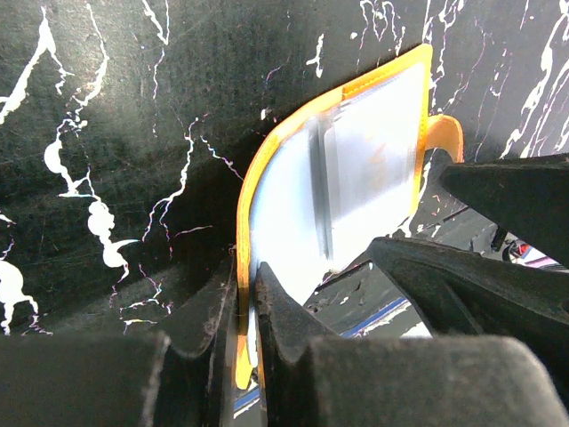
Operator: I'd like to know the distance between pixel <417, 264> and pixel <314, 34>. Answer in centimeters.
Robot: 9.4 centimeters
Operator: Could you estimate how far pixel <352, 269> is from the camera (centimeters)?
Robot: 25.4 centimeters
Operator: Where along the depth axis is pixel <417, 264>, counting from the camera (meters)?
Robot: 0.146 meters
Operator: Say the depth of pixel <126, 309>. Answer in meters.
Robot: 0.149 meters
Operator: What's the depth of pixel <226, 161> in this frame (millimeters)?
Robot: 146 millimeters
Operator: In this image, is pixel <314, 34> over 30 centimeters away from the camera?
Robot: no
